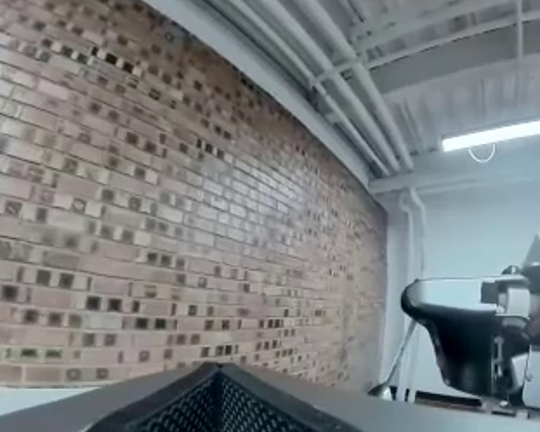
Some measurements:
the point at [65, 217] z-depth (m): 0.65
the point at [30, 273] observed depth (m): 0.54
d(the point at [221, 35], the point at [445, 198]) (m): 3.07
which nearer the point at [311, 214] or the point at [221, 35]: point at [221, 35]
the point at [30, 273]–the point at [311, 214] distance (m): 1.64
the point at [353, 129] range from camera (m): 2.17
